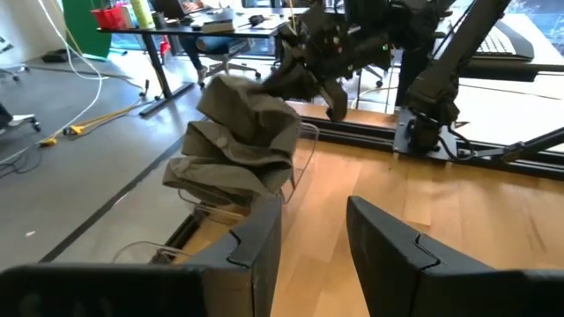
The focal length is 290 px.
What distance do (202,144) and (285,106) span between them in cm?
14.1

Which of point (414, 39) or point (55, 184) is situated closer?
point (414, 39)

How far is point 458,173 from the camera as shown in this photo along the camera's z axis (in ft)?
1.897

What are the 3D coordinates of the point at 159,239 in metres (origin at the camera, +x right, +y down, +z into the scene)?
(-0.213, 0.133, 0.485)

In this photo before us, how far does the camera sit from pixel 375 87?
2752 millimetres

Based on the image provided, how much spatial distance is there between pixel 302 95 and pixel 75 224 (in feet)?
6.403

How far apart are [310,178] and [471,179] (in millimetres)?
318

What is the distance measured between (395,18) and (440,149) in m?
0.322

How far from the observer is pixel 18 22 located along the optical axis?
4.003 m

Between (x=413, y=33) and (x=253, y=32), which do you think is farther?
(x=253, y=32)

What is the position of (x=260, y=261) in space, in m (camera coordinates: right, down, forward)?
(-0.006, 0.024, 0.069)

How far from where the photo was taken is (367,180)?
58.4cm

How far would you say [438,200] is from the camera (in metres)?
0.525

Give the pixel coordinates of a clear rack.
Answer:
[303,154]

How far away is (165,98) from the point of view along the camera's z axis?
313.7 cm

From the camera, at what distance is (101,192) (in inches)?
78.65

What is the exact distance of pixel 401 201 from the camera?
1.739 feet

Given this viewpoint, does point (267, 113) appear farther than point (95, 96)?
No
